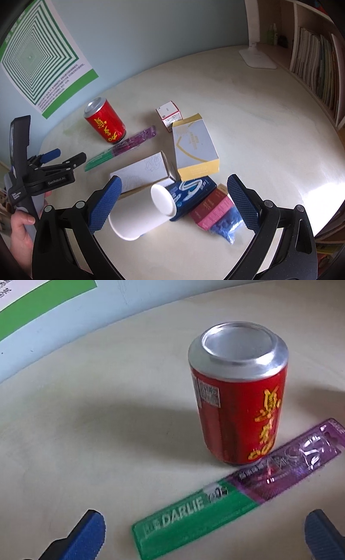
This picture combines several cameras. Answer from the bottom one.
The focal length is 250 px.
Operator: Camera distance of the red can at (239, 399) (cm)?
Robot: 15.4 cm
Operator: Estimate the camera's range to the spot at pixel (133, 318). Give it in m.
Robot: 0.410 m
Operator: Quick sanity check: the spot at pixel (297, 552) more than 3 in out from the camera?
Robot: yes
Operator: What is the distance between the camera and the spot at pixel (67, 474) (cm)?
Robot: 25.5 cm
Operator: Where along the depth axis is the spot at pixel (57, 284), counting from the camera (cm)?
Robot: 35.1 cm
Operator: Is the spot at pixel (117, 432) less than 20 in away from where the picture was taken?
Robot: yes
